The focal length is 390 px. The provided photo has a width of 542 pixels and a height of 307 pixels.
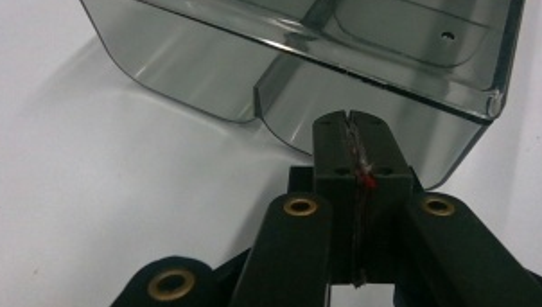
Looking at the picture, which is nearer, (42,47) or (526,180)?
(526,180)

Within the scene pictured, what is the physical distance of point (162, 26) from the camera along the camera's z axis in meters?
0.11

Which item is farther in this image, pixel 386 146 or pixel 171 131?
pixel 171 131

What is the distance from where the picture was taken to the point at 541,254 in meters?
0.11

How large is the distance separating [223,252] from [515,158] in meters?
0.10

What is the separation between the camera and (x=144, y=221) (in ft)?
0.40

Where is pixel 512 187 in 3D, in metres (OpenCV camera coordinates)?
(0.082, 0.012, 0.125)

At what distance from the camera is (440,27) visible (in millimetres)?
163

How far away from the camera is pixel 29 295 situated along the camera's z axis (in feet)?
0.37

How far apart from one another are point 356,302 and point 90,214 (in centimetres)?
8.3

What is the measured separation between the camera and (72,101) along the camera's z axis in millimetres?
149

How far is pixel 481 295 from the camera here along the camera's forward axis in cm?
4.9

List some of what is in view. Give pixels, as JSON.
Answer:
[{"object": "smoky clear plastic box", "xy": [307, 17]}]

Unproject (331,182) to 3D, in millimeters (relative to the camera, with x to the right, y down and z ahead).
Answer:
(12, 5, 74)

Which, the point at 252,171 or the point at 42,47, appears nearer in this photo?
the point at 252,171

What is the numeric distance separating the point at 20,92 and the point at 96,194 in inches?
2.23

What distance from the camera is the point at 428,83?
0.09 metres
